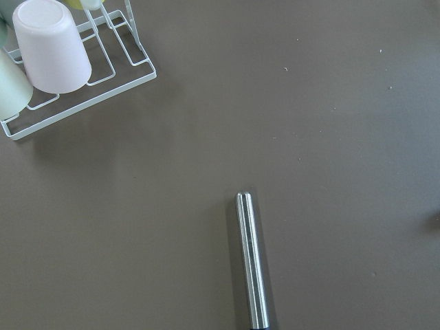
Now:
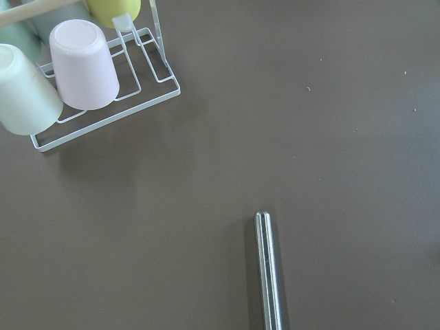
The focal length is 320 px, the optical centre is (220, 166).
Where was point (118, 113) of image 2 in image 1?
[92, 98]
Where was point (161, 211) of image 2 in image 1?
[140, 196]
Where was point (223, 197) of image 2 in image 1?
[203, 180]
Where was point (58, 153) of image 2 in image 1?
[32, 141]
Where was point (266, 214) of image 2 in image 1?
[247, 194]
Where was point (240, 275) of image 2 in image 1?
[223, 256]
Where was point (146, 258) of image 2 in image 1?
[127, 243]
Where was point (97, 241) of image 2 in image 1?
[76, 229]
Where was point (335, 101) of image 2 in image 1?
[313, 80]
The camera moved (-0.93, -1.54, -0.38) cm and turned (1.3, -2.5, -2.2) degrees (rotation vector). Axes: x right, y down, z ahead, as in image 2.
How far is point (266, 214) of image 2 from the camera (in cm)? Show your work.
Same point in image 1: (247, 194)
Lens distortion: small
Without the rotation = (247, 194) rotated by (-1.3, 2.5, 2.2) degrees = (260, 203)
Shift in y = 203 - 214 = -11 px
Pixels from centre = 203 - 166 = 37 px
Depth = (focal length * move down - pixels from centre * move ahead) / shift = (320 * (-1.54) - 37 * (-0.38)) / (-11) = (-492.8 - (-14.06)) / (-11) = -478.74 / (-11) = 43.5 cm
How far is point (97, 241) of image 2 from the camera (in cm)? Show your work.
Same point in image 1: (76, 229)
Lens distortion: small
Without the rotation = (76, 229) rotated by (-1.3, 2.5, 2.2) degrees = (89, 230)
Shift in y = 230 - 241 = -11 px
Pixels from centre = 230 - 166 = 64 px
Depth = (focal length * move down - pixels from centre * move ahead) / shift = (320 * (-1.54) - 64 * (-0.38)) / (-11) = (-492.8 - (-24.32)) / (-11) = -468.48 / (-11) = 42.6 cm
